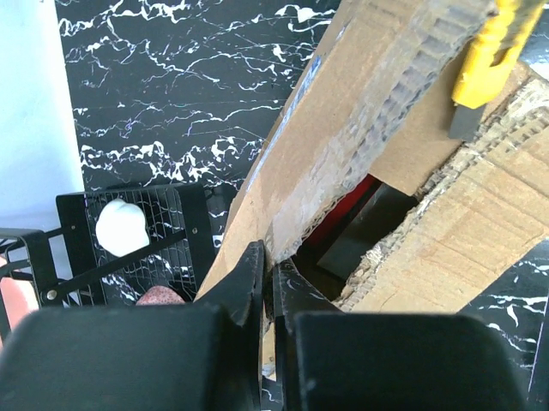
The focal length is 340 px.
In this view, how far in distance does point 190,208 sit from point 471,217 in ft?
1.108

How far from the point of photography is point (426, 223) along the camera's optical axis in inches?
6.96

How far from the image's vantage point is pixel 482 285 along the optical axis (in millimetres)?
184

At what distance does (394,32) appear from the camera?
0.358 ft

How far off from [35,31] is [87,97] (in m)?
0.133

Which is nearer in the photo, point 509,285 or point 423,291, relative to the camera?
point 423,291

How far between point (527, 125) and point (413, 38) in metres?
0.087

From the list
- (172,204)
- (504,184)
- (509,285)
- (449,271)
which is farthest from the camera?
(172,204)

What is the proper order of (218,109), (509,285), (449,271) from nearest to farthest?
(449,271) < (509,285) < (218,109)

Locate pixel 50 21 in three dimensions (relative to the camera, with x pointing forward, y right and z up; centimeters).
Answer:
(56.0, -38.2, 31.7)

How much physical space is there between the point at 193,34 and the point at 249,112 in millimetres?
131

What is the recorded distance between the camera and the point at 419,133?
151mm

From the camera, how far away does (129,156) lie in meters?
0.547

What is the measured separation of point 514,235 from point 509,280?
20.2cm

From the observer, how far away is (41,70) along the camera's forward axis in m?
0.563

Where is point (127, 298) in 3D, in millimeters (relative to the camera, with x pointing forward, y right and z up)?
(639, -285, -173)

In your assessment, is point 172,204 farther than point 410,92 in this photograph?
Yes

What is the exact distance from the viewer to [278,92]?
1.312 feet

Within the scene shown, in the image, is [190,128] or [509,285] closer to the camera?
[509,285]

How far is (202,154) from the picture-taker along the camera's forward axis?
1.557 feet

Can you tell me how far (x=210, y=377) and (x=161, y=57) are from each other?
518 mm

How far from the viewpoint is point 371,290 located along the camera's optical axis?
0.629 ft

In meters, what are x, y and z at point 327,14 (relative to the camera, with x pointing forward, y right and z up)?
(0.353, 0.055, 0.207)
